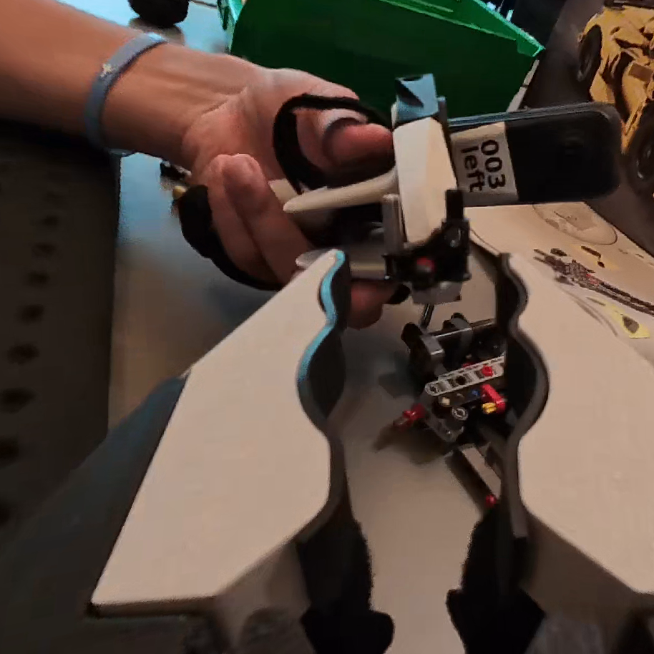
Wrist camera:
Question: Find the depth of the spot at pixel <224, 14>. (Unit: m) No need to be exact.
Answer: 0.56 m

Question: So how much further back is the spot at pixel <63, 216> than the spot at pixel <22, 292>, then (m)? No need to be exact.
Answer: 0.04 m

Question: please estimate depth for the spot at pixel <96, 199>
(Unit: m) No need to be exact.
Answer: 0.31 m

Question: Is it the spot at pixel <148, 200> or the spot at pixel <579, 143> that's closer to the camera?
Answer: The spot at pixel <579, 143>

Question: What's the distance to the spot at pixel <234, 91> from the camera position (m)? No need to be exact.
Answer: 0.30 m

